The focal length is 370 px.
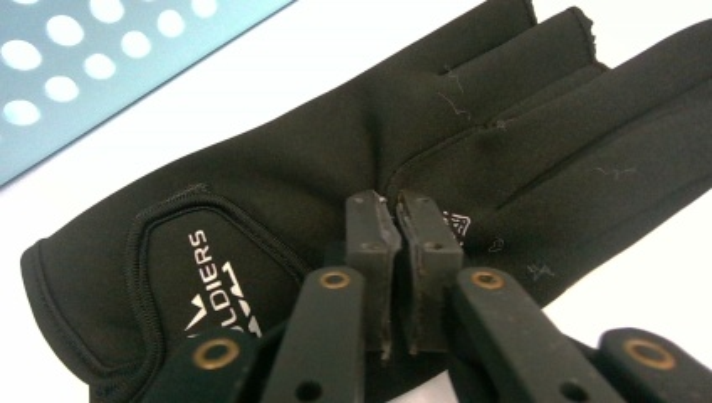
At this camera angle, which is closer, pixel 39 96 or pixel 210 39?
pixel 39 96

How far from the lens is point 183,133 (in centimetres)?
14.0

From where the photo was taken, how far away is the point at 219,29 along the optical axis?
0.490 feet

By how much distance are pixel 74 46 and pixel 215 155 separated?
0.065 m

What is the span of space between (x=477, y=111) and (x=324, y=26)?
0.264 feet

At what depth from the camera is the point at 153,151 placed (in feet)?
0.451

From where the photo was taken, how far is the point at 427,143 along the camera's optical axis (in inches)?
4.40

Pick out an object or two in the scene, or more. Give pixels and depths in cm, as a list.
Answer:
- black glove (336, 193): 10.6 cm

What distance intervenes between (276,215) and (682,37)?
0.463 feet

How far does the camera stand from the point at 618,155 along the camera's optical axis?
0.103 m

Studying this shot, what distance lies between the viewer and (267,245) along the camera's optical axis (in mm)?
99

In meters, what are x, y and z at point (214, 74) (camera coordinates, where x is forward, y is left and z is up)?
(0.151, 0.058, 0.053)

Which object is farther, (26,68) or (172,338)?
(26,68)

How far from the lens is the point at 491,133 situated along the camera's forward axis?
111mm

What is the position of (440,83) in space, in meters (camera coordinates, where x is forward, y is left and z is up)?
(0.120, -0.028, 0.039)

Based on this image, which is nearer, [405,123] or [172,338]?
[172,338]

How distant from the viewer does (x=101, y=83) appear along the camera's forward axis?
13.4 centimetres
